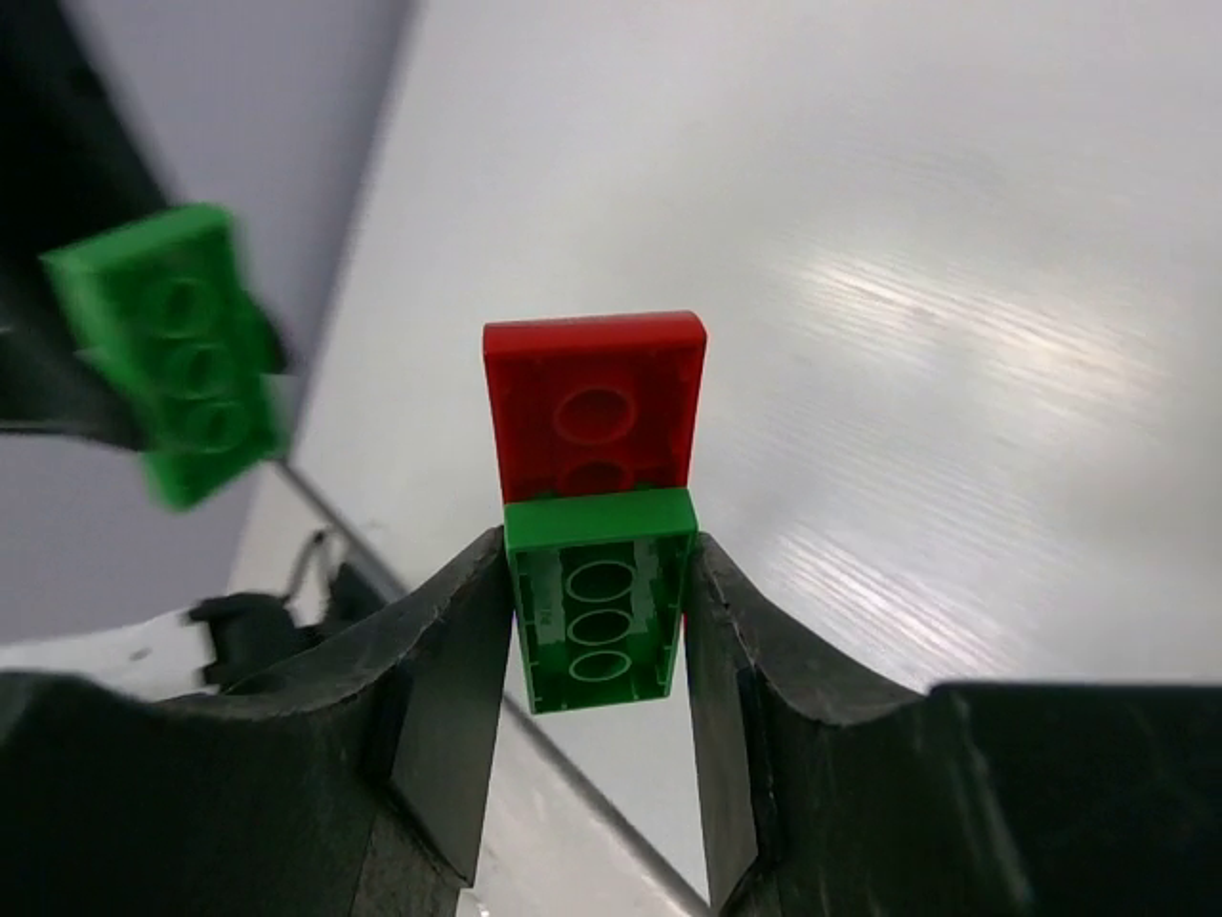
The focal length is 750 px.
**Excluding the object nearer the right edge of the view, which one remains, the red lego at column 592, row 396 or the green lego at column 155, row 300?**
the green lego

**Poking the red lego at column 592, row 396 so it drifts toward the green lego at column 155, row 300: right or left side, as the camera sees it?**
right

